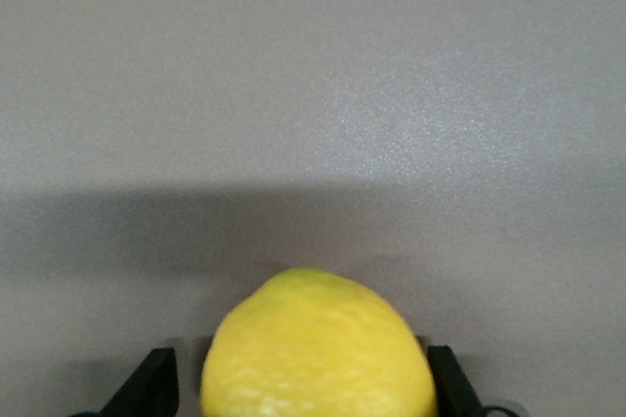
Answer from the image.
The lateral shift required before the jaws line up with the lemon at column 320, row 371 is 7 mm to the right.
The lemon at column 320, row 371 lies at roughly 108 mm from the camera.
